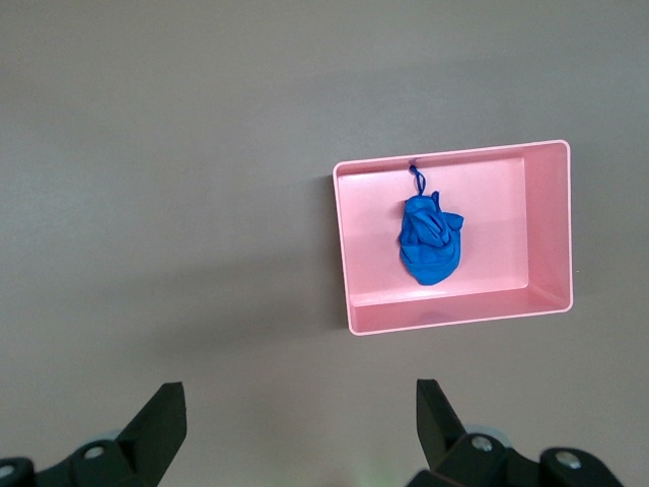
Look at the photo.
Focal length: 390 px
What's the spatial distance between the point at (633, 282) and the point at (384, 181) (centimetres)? about 44.9 cm
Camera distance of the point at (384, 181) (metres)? about 0.613 m
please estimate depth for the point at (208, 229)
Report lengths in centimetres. about 61.8 cm
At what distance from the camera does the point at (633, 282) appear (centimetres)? about 64.4 cm
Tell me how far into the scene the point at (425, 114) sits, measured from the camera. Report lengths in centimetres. about 59.8 cm
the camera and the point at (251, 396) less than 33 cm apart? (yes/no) no
